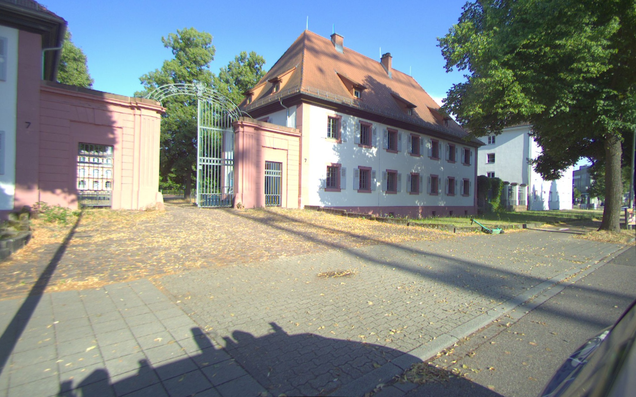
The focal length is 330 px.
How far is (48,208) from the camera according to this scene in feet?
33.6

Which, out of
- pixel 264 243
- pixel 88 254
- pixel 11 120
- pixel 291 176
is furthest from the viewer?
pixel 291 176

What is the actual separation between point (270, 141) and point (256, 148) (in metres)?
0.96

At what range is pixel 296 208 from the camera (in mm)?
18268

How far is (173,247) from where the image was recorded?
723 cm

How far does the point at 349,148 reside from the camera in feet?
70.2

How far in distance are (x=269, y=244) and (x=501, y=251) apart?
20.2 ft

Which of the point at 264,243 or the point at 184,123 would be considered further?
the point at 184,123

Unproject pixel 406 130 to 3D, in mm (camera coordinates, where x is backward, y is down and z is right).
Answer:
(-25565, -4787, 7230)

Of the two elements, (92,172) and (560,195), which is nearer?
(92,172)

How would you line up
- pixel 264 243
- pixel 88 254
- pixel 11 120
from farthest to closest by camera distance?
pixel 11 120, pixel 264 243, pixel 88 254

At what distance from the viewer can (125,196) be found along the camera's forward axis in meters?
13.3

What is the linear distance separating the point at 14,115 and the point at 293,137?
11794 millimetres

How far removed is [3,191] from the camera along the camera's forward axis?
1078 centimetres

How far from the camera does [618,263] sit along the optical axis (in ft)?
25.4

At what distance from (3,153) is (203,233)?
7.57 meters

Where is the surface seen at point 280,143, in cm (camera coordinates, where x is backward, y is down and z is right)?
(-1816, -271, -187)

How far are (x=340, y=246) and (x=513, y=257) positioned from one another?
4189 mm

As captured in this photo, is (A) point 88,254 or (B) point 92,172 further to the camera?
(B) point 92,172

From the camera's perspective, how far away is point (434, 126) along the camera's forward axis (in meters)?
26.9

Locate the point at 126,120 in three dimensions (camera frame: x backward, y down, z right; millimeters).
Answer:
(-13338, -2878, -7612)

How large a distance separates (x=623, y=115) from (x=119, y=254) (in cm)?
1886

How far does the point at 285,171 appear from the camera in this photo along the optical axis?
60.6 ft
